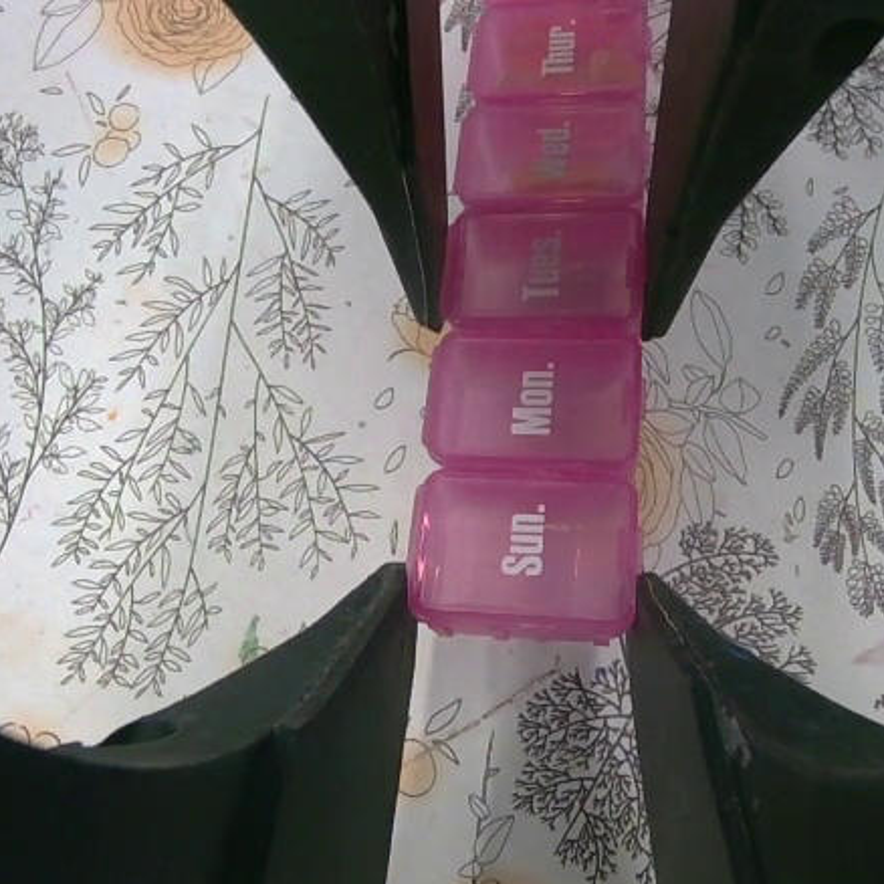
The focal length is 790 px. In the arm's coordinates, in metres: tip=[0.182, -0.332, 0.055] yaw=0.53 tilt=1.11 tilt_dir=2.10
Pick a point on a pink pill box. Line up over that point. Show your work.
Pink pill box: at (515, 556)
Going straight down, the gripper lands at: (521, 587)
Offset right in the picture ≈ -0.002 m
Offset up in the picture ≈ 0.003 m
Picture right, in the arm's axes = (cos(yaw), sin(yaw)) = (cos(0.53), sin(0.53)) = (0.863, 0.506)
Picture up, in the arm's axes = (-sin(yaw), cos(yaw)) = (-0.506, 0.863)
Move = offset right × picture right + offset up × picture up = -0.002 × (0.863, 0.506) + 0.003 × (-0.506, 0.863) = (-0.003, 0.002) m
Target = tip + move = (0.182, -0.332) + (-0.003, 0.002) = (0.179, -0.330) m
Distance to move = √((-0.003)² + 0.002²) = 0.004 m
Lined up before moving (within 0.02 m)? 0.004 < 0.02, so yes
